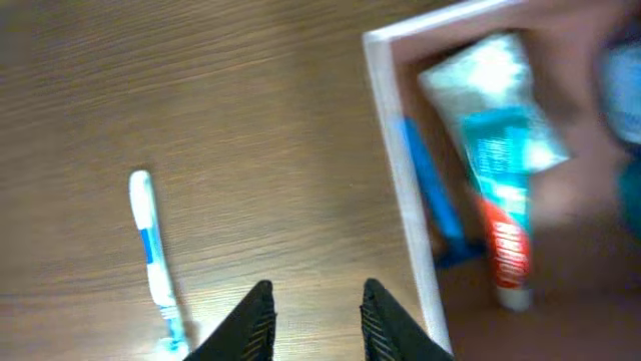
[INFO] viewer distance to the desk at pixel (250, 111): 10.2 inches.
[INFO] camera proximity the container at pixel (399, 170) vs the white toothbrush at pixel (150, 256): The container.
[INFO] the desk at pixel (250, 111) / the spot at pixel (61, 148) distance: 7.3 inches.
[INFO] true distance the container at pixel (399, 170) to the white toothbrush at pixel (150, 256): 9.0 inches.
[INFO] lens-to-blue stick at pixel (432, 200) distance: 9.6 inches.
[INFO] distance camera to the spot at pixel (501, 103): 7.8 inches.
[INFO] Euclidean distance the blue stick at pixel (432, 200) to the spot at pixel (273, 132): 5.2 inches.
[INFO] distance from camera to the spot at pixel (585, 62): 8.5 inches.
